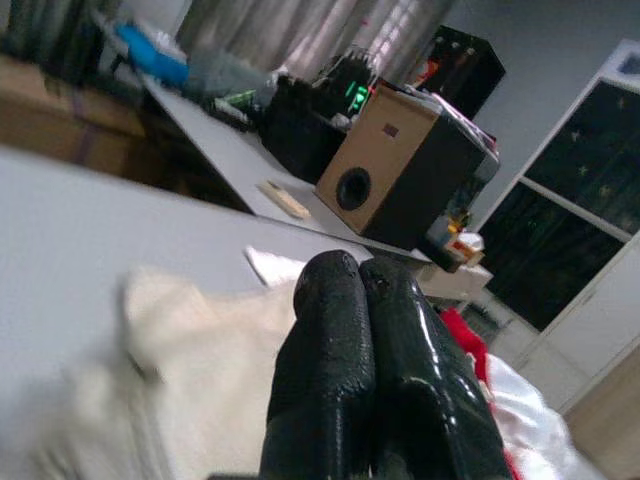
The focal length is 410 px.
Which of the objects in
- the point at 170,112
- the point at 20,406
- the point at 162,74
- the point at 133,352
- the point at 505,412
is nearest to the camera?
the point at 20,406

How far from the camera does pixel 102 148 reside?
109.3 cm

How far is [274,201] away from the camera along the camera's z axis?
2.725 ft

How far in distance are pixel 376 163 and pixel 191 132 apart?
17.23 inches

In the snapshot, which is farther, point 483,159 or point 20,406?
point 483,159

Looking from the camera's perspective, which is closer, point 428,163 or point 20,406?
point 20,406

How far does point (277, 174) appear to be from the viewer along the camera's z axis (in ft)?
3.371

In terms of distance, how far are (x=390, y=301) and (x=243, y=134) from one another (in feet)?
3.954

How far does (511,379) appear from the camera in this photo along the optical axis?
0.457 meters

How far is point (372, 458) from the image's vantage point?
0.062 meters

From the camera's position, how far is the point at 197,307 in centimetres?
38.6

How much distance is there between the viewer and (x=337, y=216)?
3.316ft

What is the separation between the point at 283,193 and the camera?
851 millimetres

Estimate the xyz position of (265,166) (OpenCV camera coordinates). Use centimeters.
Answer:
(-14.3, -19.0, 102.5)

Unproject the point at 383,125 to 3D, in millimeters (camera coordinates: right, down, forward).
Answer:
(152, -285, 988)

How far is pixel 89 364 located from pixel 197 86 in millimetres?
1150

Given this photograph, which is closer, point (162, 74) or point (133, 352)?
point (133, 352)

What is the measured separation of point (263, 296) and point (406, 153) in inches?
23.25

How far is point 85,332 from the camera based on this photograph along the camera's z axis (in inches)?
11.33

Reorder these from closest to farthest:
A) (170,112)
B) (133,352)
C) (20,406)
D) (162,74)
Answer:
(20,406) < (133,352) < (170,112) < (162,74)

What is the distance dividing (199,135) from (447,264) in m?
0.758

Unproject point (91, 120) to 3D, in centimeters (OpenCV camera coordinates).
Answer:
(-62.6, -32.9, 108.8)

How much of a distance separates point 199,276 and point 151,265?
5.4cm
